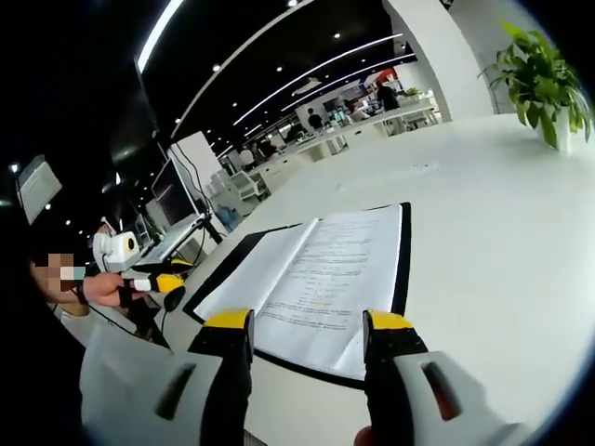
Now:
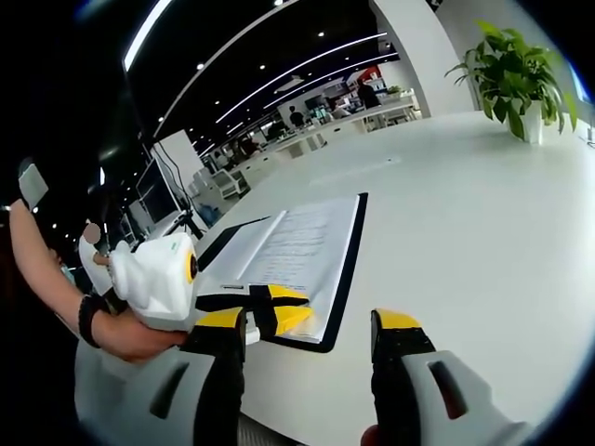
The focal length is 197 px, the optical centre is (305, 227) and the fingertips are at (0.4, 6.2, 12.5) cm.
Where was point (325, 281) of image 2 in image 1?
[374, 306]
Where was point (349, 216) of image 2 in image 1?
[394, 229]
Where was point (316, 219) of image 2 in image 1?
[356, 232]
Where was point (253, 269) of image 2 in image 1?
[284, 288]
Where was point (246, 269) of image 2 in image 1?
[276, 288]
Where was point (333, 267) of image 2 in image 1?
[382, 289]
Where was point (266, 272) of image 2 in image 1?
[301, 294]
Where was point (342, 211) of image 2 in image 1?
[385, 223]
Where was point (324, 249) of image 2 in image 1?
[370, 268]
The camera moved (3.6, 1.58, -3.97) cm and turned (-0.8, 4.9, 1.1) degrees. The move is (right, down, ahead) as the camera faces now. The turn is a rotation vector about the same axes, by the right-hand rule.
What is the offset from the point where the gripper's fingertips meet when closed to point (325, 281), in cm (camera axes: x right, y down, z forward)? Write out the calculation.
In image 1: (374, 306)
Lens distortion: too large to triangulate
Estimated depth ≈ 23.6 cm
Right of the camera ≈ 2.5 cm
Down from the camera ≈ 6.7 cm
Offset = (right, down, depth) - fingertips = (2.5, 6.7, 23.6) - (0.4, 6.2, 12.5) = (2.1, 0.5, 11.1) cm
Is that point where the fingertips would close? no
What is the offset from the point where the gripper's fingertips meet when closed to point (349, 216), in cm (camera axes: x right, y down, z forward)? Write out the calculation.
In image 1: (394, 229)
Lens distortion: too large to triangulate
Estimated depth ≈ 33.8 cm
Right of the camera ≈ 7.7 cm
Down from the camera ≈ -2.0 cm
Offset = (right, down, depth) - fingertips = (7.7, -2.0, 33.8) - (0.4, 6.2, 12.5) = (7.3, -8.2, 21.3) cm
Is that point where the fingertips would close? no
